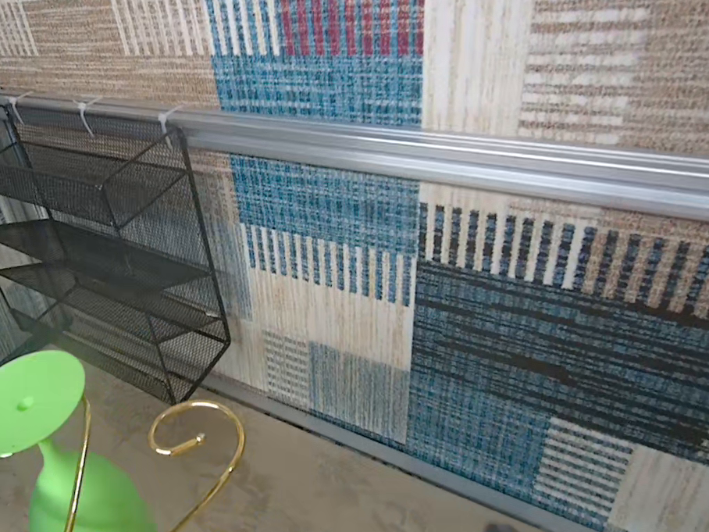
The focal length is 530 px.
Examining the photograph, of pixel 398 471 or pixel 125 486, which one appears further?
pixel 398 471

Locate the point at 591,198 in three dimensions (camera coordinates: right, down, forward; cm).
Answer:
(15.4, -4.3, 41.1)

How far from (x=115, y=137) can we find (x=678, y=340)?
57.2 cm

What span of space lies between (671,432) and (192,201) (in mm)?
503

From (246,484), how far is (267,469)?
0.108ft

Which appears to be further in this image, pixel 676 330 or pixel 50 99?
pixel 50 99

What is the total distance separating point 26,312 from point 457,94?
2.559ft

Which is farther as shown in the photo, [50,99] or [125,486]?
[50,99]

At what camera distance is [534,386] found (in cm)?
59.2

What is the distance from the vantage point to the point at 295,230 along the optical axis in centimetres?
60.3

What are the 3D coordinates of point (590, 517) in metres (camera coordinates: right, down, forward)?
(0.239, 0.251, 0.644)

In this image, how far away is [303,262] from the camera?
624 mm

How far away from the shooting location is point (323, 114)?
1.686 ft

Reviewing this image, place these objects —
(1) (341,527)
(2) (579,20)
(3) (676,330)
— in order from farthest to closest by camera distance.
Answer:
(1) (341,527) → (3) (676,330) → (2) (579,20)

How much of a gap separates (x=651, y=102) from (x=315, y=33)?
0.836 ft

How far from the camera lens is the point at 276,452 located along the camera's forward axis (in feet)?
2.19

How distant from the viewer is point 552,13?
0.41 m

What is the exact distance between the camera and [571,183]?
1.359ft

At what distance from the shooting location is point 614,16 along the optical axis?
0.40 meters

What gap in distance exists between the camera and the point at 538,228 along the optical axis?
50.5 centimetres

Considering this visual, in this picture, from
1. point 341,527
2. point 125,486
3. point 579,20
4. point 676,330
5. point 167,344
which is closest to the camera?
point 125,486

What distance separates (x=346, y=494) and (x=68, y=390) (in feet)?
1.38

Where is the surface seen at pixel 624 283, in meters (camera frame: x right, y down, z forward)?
(0.212, 0.014, 0.504)
